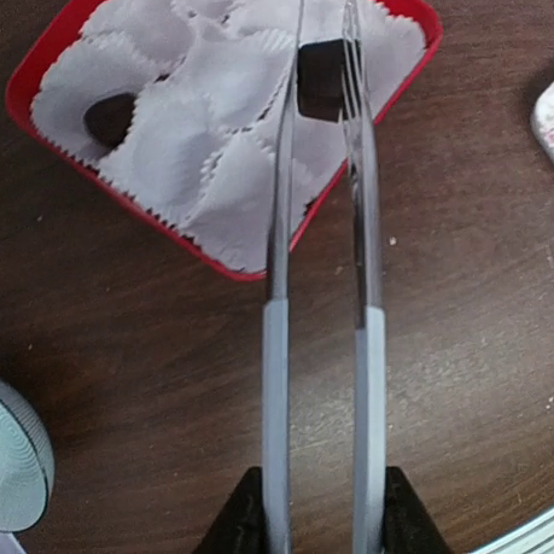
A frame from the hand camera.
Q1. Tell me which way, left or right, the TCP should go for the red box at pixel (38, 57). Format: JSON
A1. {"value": "left"}

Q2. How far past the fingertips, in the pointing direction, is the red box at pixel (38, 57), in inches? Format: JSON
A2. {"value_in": 5.4}

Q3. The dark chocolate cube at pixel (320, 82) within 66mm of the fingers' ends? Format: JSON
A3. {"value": false}

